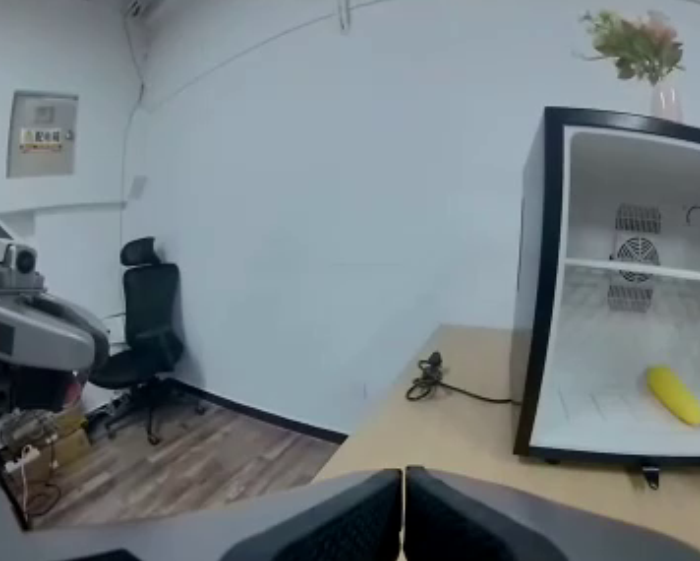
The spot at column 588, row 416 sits 13.6 in from the camera.
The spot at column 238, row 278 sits 62.3 in from the camera.
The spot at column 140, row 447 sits 56.0 in from the camera.
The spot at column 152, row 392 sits 73.1 in from the camera.
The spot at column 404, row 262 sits 45.2 in from the camera.
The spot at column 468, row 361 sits 28.7 in from the camera.
